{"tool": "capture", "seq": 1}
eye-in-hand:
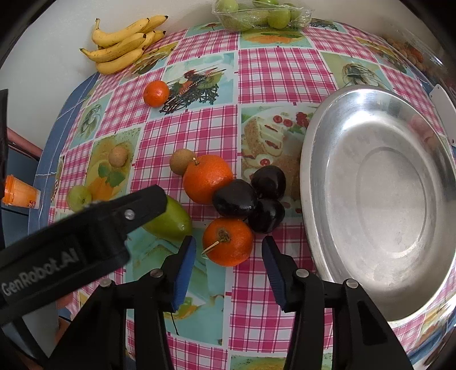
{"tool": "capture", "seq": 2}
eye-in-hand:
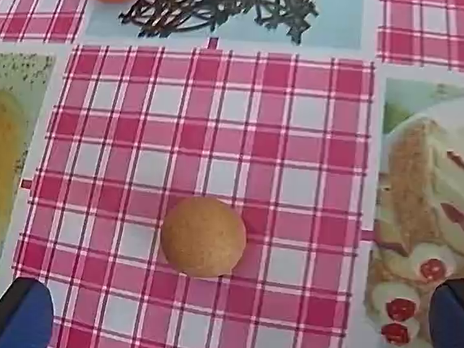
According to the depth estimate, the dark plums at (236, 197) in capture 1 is 11.4 cm from the camera.
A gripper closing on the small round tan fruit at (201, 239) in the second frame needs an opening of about 2.6 cm.
